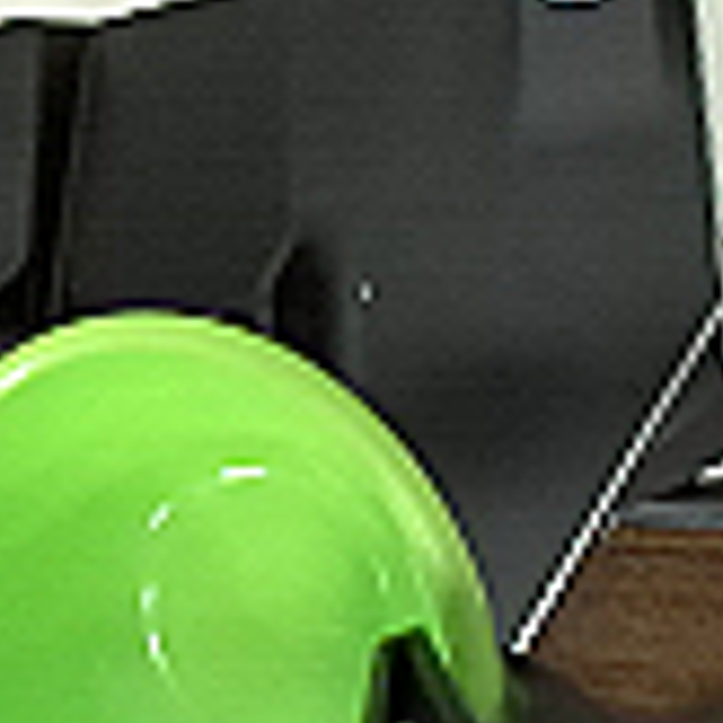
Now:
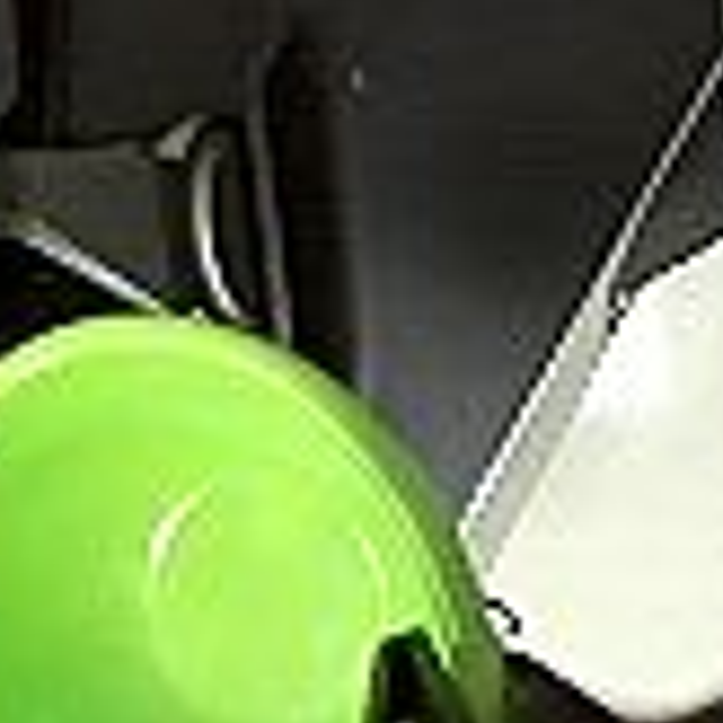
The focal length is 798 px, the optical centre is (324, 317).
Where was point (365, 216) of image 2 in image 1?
hidden
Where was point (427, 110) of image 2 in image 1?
[431, 327]
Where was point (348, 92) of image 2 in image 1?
[356, 303]
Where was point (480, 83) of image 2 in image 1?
[484, 307]
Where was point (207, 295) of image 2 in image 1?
hidden
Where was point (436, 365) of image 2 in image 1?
hidden
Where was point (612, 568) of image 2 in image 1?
out of view
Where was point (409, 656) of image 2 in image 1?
on the gripper
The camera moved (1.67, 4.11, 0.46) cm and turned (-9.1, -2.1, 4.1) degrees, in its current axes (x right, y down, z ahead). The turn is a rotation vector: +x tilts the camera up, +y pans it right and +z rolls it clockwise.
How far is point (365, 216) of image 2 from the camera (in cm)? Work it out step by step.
Match in image 1: hidden, so can't triangulate
Depth by eye ≈ 41.9 cm
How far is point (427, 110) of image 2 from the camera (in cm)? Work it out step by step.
Match in image 1: (431, 327)
Lens distortion: small
Corrected for the turn = (431, 327) rotated by (9.1, 2.1, -4.1) degrees = (458, 190)
Shift in y = 190 − 110 = 80 px
Pixels from centre = 190 − 317 = -127 px
Depth = (focal length × move down − pixels from centre × move ahead) ÷ shift = (798 × 4.11 − (-127) × 0.46) ÷ 80 = (3279.78 − (-58.42)) ÷ 80 = 3338.2 ÷ 80 = 41.7 cm
